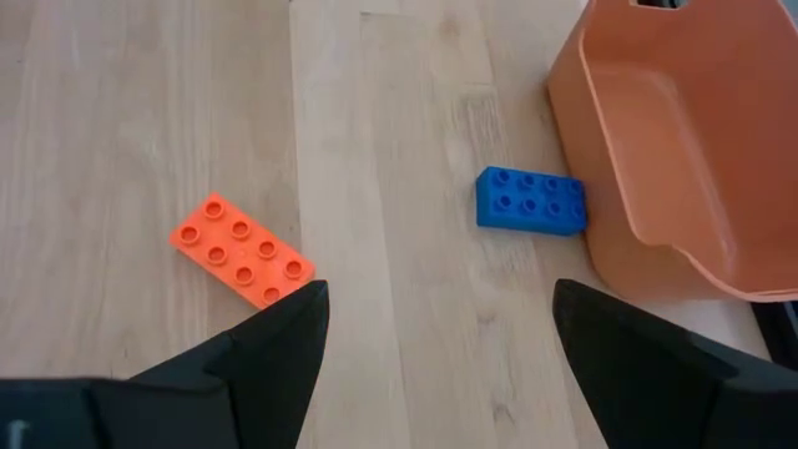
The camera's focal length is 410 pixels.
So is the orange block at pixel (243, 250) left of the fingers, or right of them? left
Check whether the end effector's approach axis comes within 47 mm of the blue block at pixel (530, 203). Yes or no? no
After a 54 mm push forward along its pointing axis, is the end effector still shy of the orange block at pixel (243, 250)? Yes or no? yes
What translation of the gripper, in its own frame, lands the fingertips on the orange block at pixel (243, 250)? 84 mm left, 21 mm down and 77 mm forward
